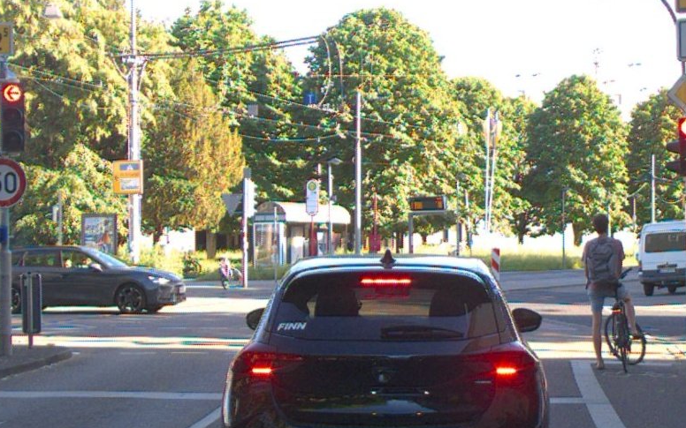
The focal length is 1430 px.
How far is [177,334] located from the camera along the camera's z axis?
23.5 m

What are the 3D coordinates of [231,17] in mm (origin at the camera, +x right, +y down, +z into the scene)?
(-5978, -10099, 77508)

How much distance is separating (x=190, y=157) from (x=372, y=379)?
5678 cm

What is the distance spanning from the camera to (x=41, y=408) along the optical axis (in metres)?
13.3

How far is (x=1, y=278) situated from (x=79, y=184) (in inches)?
1149

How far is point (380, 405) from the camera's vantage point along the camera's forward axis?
6.93 metres

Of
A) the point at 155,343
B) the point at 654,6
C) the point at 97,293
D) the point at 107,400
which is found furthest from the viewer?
the point at 97,293

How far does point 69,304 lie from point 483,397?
81.8 ft

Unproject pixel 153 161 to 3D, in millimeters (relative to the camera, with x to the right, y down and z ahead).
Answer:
(-8486, -2222, 64888)

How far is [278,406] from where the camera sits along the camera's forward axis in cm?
704

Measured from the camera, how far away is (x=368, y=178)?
249ft

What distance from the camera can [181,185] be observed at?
62849 mm

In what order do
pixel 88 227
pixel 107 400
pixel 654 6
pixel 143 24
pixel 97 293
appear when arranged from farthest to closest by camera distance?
pixel 143 24 > pixel 88 227 > pixel 97 293 > pixel 654 6 > pixel 107 400

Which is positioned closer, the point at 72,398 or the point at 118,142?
the point at 72,398

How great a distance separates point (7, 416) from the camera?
12.6m

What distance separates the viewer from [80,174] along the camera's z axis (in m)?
61.1

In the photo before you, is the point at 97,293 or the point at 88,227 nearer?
the point at 97,293

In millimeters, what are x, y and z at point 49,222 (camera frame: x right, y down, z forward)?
(-11994, 352, 59681)

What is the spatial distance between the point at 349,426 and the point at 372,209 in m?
69.2

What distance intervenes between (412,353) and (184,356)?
12.3m

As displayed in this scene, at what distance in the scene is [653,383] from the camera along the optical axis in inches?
613

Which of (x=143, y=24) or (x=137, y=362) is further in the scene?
(x=143, y=24)

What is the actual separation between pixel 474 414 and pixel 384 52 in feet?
226
